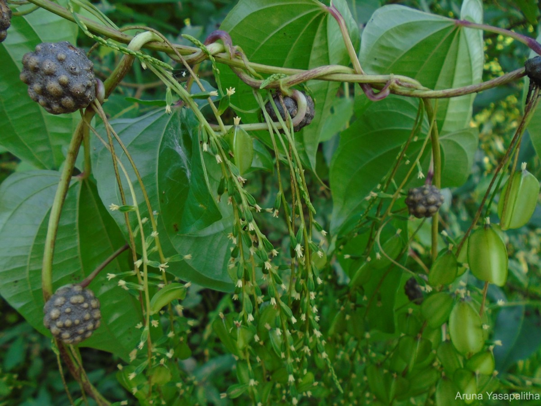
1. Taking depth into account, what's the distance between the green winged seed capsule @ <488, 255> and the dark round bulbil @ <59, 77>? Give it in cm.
That's roughly 17.2 cm.
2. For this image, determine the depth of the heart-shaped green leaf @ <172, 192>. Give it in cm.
The camera is 26.0 cm from the heart-shaped green leaf @ <172, 192>.
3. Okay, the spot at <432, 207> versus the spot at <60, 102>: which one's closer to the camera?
The spot at <60, 102> is in front.
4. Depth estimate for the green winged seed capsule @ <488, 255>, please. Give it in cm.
Depth: 23.2 cm.
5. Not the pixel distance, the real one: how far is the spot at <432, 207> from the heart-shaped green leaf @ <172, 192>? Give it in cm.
The distance is about 11.9 cm.
